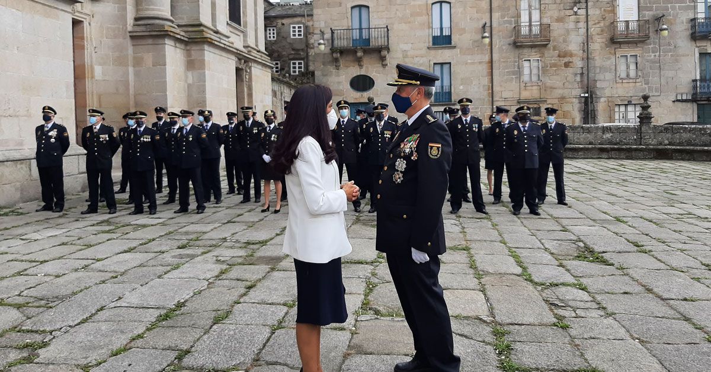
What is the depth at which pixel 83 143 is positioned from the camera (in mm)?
9883

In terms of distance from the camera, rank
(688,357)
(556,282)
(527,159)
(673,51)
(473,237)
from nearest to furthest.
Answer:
(688,357) → (556,282) → (473,237) → (527,159) → (673,51)

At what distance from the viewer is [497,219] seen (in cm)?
898

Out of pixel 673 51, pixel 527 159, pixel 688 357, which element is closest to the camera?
pixel 688 357

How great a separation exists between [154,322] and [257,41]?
18.0m

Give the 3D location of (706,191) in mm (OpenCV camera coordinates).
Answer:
(7366, 118, 12008)

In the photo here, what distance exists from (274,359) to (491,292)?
2177mm

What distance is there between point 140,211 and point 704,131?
1900cm

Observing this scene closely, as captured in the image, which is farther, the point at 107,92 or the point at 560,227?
the point at 107,92

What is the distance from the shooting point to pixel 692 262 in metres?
5.99

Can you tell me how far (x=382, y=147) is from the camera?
9.91 metres

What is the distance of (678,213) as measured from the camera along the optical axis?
30.4 feet

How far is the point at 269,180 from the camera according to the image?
1008cm

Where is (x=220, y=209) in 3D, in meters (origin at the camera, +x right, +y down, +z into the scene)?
(-2.40, 0.42, 10.12)

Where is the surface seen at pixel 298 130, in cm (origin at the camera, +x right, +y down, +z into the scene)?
(-30, -29, 304)

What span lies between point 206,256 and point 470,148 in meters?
5.23

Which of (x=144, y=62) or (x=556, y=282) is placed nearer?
(x=556, y=282)

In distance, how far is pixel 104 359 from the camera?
3.61m

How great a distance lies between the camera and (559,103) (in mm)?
29297

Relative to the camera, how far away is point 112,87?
47.8 feet

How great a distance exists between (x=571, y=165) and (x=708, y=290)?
1448 centimetres

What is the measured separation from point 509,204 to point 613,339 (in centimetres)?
695
